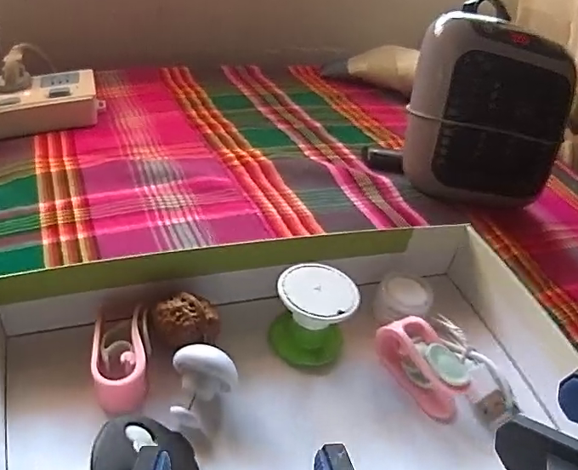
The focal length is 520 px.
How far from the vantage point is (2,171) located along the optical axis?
1.061ft

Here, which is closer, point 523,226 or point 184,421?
point 184,421

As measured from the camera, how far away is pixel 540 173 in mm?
348

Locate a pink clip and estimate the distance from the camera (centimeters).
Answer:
(121, 361), 18.9 centimeters

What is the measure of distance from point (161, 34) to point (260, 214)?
32.6cm

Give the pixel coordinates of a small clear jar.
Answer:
[405, 297]

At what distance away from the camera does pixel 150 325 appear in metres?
0.21

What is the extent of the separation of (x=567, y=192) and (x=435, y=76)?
20.8 centimetres

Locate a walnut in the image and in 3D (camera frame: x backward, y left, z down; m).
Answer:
(186, 316), at (-0.204, 0.041, 0.032)

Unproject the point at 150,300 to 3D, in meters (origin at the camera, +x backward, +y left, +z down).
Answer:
(-0.217, 0.059, 0.027)

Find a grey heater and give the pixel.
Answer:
(490, 123)

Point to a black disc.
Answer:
(121, 462)

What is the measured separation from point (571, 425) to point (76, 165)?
33.2 cm

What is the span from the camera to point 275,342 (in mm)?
226

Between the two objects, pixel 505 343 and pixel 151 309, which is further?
pixel 505 343

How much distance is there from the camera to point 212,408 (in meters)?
0.20

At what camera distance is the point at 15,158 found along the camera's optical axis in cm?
33.7

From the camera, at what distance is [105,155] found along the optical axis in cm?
35.4

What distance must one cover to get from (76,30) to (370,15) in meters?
0.34

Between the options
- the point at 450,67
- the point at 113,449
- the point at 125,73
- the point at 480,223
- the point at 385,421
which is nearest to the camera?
the point at 113,449

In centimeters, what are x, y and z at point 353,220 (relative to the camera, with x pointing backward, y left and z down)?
(-32.7, -4.0, -1.0)

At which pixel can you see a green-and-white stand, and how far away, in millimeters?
[311,310], 206 millimeters

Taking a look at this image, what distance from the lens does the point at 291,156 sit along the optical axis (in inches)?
15.08
